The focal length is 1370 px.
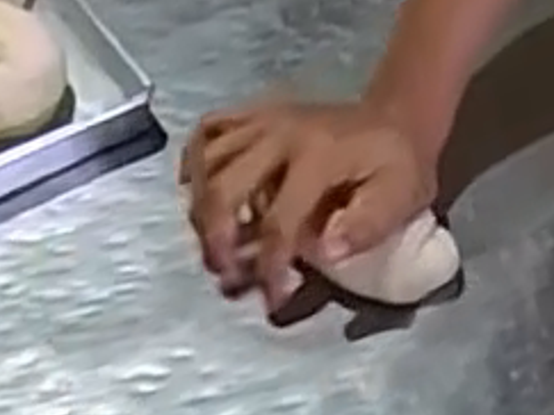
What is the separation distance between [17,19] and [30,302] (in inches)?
6.66

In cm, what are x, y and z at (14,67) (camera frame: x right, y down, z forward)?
(-14.6, -7.8, 76.1)

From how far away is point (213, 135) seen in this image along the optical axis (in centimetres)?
71.0

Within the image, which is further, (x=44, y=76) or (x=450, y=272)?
(x=44, y=76)

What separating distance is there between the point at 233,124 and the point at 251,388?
14.1 cm

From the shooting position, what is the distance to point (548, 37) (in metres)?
0.849

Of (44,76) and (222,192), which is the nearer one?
(222,192)

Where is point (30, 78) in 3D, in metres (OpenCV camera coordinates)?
(-0.137, -0.072, 0.765)

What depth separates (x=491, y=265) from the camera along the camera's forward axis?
0.703 meters

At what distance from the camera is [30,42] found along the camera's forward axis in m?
0.767

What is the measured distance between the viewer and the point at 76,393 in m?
0.666

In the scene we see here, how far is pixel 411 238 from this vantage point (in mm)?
677

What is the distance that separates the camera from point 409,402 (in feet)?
2.131

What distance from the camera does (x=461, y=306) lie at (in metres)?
0.690

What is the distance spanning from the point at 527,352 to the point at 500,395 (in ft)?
0.097

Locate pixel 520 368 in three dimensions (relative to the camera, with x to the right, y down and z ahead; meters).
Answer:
(0.117, 0.077, 0.660)

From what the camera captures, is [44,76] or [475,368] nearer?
[475,368]

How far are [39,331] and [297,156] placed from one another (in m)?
0.159

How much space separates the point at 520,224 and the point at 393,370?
0.375 ft

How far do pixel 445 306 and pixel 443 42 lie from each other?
0.146 metres

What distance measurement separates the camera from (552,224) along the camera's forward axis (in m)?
0.716
